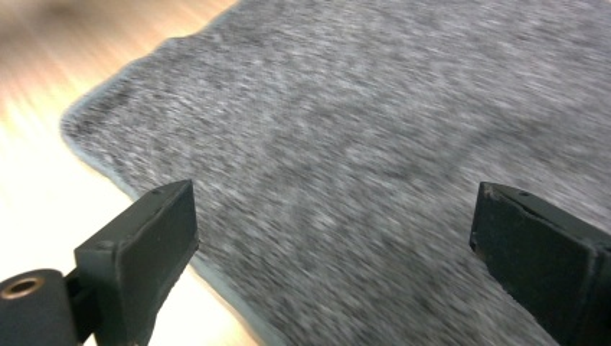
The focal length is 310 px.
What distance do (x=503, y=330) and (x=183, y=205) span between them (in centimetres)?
11.8

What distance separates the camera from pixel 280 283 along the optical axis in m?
0.122

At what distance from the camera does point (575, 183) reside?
0.134 m

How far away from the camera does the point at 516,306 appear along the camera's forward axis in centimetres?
11.5

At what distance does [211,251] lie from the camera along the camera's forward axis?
128 millimetres

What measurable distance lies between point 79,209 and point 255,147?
84 mm

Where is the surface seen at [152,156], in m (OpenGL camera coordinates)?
(-0.074, 0.008, -0.151)

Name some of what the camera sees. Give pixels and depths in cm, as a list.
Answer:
- fabric (346,144): 14.7 cm

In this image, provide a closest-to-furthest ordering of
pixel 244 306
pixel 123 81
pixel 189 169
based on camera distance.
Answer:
pixel 244 306 → pixel 189 169 → pixel 123 81

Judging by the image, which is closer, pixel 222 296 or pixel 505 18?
pixel 222 296

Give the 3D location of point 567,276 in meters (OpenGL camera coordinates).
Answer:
(0.053, -0.021, -0.062)

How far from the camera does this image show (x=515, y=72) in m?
0.163

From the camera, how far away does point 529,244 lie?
0.071 metres

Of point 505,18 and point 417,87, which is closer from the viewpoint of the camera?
point 417,87

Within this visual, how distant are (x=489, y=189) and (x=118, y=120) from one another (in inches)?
6.63

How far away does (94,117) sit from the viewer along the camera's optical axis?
0.534ft

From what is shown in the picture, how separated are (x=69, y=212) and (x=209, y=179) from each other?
0.065 metres

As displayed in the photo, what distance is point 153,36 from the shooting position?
18.9 centimetres
